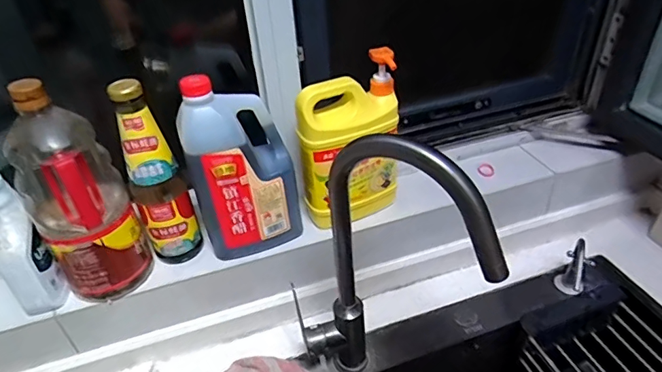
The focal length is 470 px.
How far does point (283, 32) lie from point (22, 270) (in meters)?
0.440

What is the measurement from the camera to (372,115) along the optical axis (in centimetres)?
65.0

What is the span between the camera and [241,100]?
23.89 inches

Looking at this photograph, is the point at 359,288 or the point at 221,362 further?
the point at 359,288

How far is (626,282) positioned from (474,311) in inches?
10.28

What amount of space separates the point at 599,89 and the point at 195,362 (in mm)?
821

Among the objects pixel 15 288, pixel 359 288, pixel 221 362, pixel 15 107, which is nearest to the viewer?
pixel 15 107

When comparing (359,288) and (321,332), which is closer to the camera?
(321,332)

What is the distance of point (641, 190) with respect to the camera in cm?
84.6

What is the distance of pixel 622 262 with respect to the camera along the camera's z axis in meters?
0.791

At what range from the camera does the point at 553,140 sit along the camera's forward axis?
83.9cm

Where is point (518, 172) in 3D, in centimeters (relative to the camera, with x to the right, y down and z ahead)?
(32.8, -2.4, 81.6)

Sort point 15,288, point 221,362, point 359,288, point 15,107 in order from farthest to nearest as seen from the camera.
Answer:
point 359,288, point 221,362, point 15,288, point 15,107

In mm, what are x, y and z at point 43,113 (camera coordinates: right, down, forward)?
(-320, -80, 521)

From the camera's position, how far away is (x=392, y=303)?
775 mm

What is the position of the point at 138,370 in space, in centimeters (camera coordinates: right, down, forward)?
(-27.4, 26.4, 66.7)

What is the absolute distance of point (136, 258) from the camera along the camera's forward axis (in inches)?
25.18

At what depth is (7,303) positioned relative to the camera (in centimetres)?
63.2

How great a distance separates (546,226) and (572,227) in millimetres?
47

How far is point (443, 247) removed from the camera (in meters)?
0.743

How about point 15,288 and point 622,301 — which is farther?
point 622,301

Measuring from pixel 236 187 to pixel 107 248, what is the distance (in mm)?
175

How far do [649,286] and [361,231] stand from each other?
466mm
